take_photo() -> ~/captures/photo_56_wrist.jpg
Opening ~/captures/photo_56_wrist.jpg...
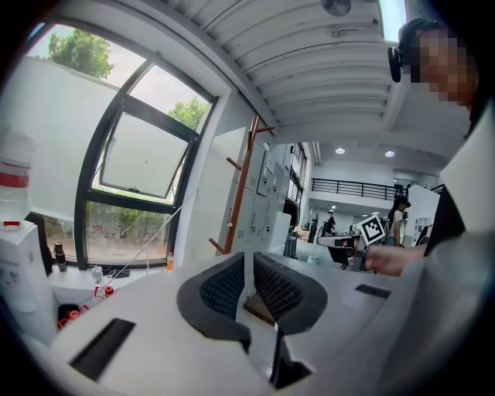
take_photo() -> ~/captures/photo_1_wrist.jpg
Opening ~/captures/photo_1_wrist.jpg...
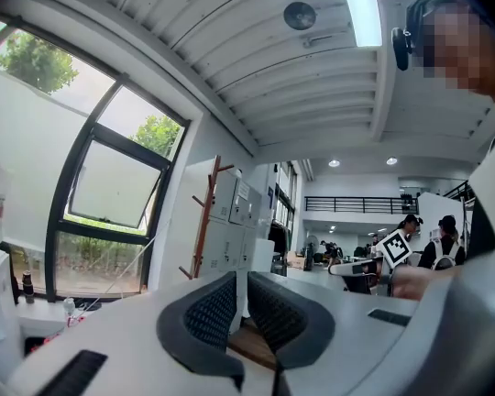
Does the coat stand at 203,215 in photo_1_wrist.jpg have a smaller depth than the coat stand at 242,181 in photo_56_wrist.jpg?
No
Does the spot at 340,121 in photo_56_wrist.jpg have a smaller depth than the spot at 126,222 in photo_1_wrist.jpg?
No
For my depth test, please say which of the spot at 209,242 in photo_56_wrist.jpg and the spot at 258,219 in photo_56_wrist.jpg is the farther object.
spot at 258,219 in photo_56_wrist.jpg
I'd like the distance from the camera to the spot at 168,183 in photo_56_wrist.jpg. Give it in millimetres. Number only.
1295
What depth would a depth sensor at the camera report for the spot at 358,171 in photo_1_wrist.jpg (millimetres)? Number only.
6366
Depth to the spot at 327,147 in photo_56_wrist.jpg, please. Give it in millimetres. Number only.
5676
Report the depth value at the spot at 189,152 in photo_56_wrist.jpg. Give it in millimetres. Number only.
1211
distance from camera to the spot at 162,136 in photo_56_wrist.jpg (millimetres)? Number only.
1028
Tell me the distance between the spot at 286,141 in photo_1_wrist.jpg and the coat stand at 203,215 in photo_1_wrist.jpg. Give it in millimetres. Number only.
2261
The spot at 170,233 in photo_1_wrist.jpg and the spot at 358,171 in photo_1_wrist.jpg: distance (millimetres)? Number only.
8703
